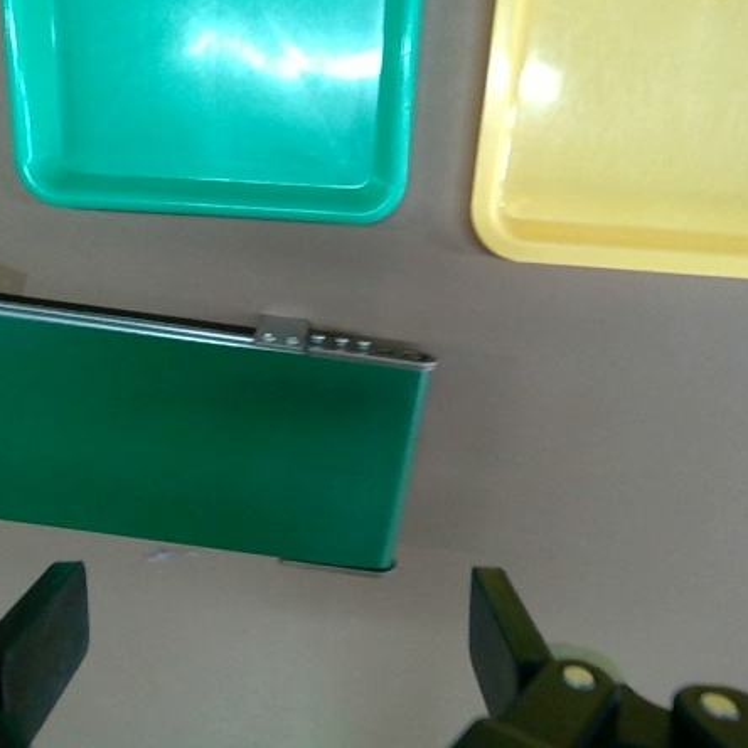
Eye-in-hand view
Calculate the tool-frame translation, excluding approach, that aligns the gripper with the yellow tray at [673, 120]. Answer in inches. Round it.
9 inches to the right, then 7 inches up
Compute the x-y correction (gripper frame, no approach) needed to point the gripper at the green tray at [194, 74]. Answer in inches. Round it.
3 inches to the left, then 8 inches up
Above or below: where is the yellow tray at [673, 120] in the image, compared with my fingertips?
above
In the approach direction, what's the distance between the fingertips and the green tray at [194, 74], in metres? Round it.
0.28 metres
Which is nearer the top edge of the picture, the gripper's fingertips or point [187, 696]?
the gripper's fingertips
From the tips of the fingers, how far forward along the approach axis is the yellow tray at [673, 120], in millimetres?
273 millimetres
